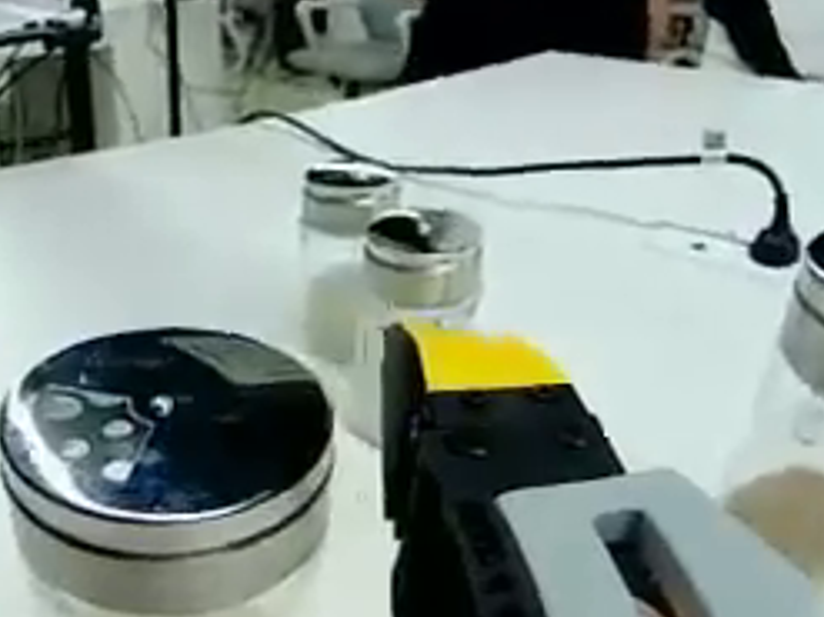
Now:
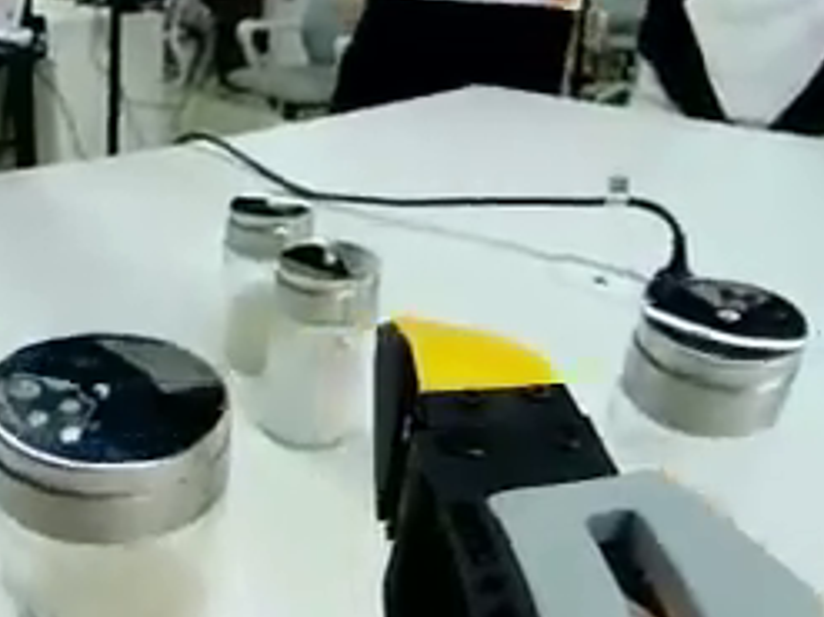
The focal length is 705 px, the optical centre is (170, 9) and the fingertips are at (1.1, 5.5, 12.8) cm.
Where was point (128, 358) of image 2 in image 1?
[197, 355]
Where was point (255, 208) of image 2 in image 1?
[333, 179]
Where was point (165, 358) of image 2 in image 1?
[238, 353]
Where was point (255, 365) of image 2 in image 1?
[342, 353]
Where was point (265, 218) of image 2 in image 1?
[345, 189]
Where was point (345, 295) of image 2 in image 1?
[444, 269]
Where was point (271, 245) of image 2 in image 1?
[355, 218]
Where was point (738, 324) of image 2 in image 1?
out of view
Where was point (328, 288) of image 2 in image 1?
[423, 263]
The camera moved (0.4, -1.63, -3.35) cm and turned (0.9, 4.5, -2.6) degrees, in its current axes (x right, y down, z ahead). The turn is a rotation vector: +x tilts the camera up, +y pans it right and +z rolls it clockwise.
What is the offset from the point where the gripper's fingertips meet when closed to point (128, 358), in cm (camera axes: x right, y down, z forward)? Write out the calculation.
Match in image 1: (197, 355)
Lens distortion: too large to triangulate
Depth by eye ≈ 14.5 cm
Right of the camera ≈ -0.9 cm
Down from the camera ≈ 7.9 cm
From the fingertips = (right, down, depth) - fingertips = (-0.9, 7.9, 14.5) - (1.1, 5.5, 12.8) = (-2.0, 2.4, 1.7) cm
If I closed now, would that point be between the fingertips? no
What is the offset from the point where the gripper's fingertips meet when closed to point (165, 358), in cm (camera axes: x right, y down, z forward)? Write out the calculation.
Match in image 1: (238, 353)
Lens distortion: too large to triangulate
Depth by eye ≈ 14.5 cm
Right of the camera ≈ -0.1 cm
Down from the camera ≈ 7.9 cm
From the fingertips = (right, down, depth) - fingertips = (-0.1, 7.9, 14.5) - (1.1, 5.5, 12.8) = (-1.2, 2.4, 1.7) cm
If I closed now, would that point be between the fingertips? no
